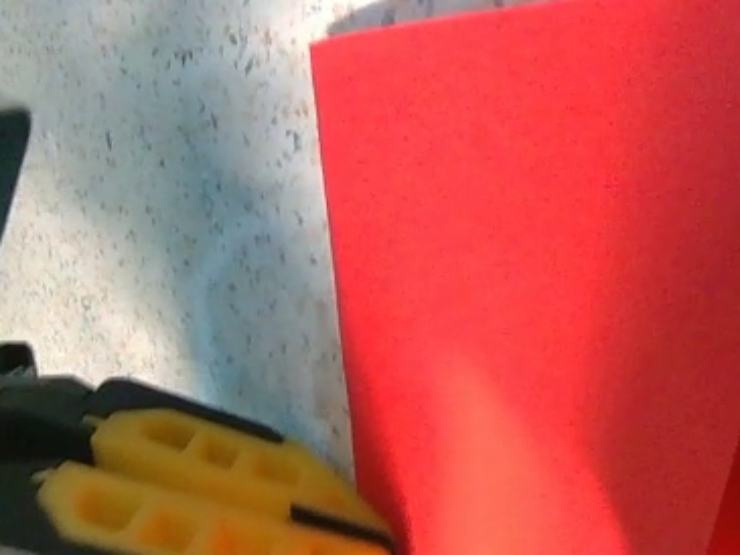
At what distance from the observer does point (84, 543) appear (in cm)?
12.6

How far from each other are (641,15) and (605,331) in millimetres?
38

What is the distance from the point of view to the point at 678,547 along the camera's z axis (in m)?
0.09

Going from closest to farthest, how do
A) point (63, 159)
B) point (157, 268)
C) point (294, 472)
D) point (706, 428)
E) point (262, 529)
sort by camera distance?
1. point (706, 428)
2. point (262, 529)
3. point (294, 472)
4. point (157, 268)
5. point (63, 159)

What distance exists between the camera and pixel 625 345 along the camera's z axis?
0.10m

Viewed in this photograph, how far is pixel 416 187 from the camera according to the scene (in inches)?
5.10

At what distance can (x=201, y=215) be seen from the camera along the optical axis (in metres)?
0.21

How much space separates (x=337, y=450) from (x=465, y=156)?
0.258 ft

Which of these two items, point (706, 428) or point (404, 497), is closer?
point (706, 428)

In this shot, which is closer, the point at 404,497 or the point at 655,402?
the point at 655,402

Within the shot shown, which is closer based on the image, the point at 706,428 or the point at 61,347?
the point at 706,428

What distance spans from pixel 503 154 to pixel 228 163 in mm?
92

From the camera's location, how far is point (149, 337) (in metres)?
0.25

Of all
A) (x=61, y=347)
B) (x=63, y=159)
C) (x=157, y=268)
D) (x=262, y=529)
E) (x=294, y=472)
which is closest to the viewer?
(x=262, y=529)

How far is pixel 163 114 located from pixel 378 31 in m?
0.10

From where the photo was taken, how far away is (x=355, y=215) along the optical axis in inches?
5.72

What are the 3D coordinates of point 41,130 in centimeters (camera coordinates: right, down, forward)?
(-11.6, -5.2, 30.6)

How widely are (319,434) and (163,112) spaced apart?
0.09 m

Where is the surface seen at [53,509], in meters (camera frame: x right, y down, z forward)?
(-0.051, 0.038, 0.133)

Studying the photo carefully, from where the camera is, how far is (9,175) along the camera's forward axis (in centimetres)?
14.5

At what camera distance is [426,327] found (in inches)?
5.23

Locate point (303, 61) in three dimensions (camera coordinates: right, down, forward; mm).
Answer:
(-12, -40, 156)

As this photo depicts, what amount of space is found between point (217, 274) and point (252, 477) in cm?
6.3
